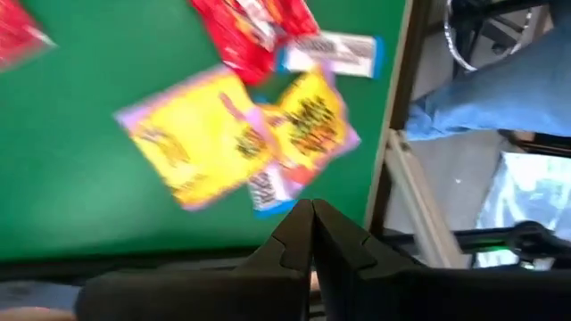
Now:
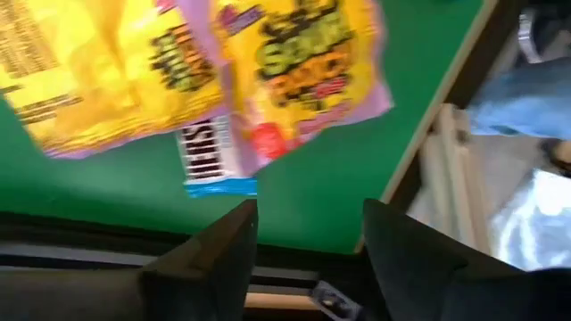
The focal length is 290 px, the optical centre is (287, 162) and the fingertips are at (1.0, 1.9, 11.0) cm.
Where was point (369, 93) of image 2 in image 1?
[346, 137]
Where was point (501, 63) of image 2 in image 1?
[418, 89]
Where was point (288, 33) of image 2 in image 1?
[301, 119]
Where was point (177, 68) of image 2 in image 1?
[249, 147]
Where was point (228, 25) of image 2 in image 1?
[273, 123]
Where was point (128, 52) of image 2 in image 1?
[224, 145]
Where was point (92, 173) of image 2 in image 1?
[211, 216]
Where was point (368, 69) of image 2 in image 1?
[342, 125]
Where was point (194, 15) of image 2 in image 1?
[254, 121]
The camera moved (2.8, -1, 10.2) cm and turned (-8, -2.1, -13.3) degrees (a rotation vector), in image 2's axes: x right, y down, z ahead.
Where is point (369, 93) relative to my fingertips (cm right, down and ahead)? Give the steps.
In image 1: (346, 137)
Lens distortion: small, but the point shifts too little to triangulate reliably
Depth ≈ 12.8 cm
Right of the camera = (x − centre x) × depth / focal length = (369 − 287) × 12.8 / 290 = 3.6 cm
Down from the camera = (y − centre y) × depth / focal length = (93 − 162) × 12.8 / 290 = -3.0 cm
Offset = (right, down, depth) − fingertips = (3.6, -3.0, 12.8) − (1.0, 1.9, 11.0) = (2.6, -4.9, 1.8) cm
Between the fingers? no
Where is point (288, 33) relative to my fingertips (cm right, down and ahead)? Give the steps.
In image 1: (301, 119)
Lens distortion: small
With the camera's turn undone = (301, 119) rotated by (8, 2.1, 13.3) degrees = (327, 82)
Parallax in y = 82 − 33 = 49 px
Pixels from centre = 82 − 162 = -80 px
Depth = (focal length × move down − pixels from centre × move ahead) / parallax = (290 × (-1) − (-80) × 10.2) / 49 = (-290 − (-816)) / 49 = 526 / 49 = 10.7 cm
Right of the camera = (x − centre x) × depth / focal length = (288 − 287) × 10.7 / 290 = 0.0 cm
Down from the camera = (y − centre y) × depth / focal length = (33 − 162) × 10.7 / 290 = -4.8 cm
Offset = (right, down, depth) − fingertips = (0.0, -4.8, 10.7) − (1.0, 1.9, 11.0) = (-1.0, -6.7, -0.3) cm
Between the fingers? no
